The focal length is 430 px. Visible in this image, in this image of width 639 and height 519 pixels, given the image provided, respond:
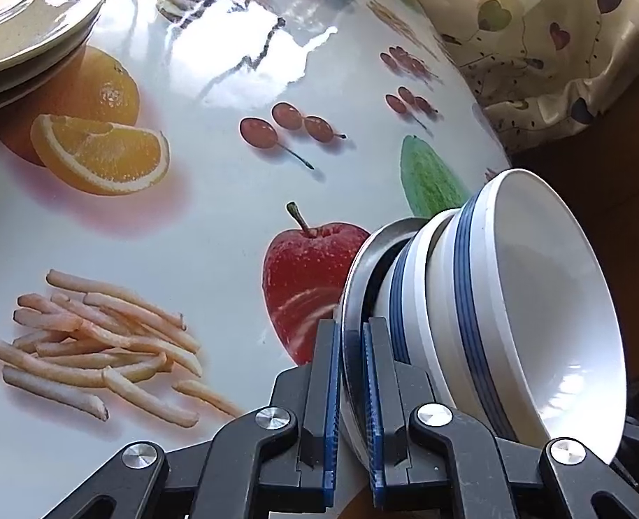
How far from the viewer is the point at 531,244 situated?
15.6cm

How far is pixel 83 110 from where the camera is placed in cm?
13.9

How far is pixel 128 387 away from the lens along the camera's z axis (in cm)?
11.6

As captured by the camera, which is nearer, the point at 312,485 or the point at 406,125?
the point at 312,485

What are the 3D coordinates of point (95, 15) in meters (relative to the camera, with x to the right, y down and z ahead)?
(-0.085, -0.088, 0.124)

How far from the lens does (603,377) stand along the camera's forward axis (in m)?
0.15

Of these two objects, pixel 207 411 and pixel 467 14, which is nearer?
pixel 207 411

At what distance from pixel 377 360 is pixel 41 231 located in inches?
4.24

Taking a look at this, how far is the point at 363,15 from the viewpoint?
33.6cm

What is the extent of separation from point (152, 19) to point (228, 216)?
0.371 feet

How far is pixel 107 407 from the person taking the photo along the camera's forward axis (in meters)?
0.11

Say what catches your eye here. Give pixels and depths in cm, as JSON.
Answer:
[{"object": "metal plate", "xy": [359, 307], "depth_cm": 13.2}]

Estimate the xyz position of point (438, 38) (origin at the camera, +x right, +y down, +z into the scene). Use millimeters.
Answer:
(137, -254, 437)

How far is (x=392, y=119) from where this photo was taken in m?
0.28

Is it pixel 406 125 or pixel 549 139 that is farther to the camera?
pixel 549 139

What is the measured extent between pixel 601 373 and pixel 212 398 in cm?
15.4

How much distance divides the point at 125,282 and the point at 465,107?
1.177 feet

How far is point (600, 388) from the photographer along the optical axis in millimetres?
145
